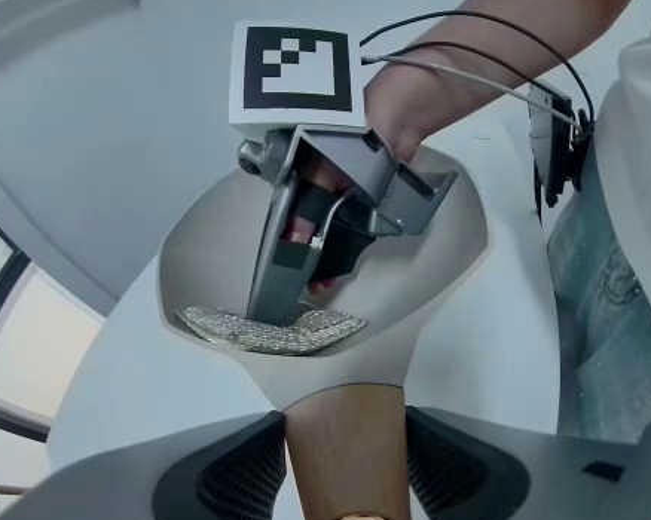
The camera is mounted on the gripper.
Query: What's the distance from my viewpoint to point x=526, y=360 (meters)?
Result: approx. 0.141 meters
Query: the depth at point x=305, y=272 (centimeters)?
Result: approx. 13.5 centimeters
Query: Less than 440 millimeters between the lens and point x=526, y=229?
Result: yes
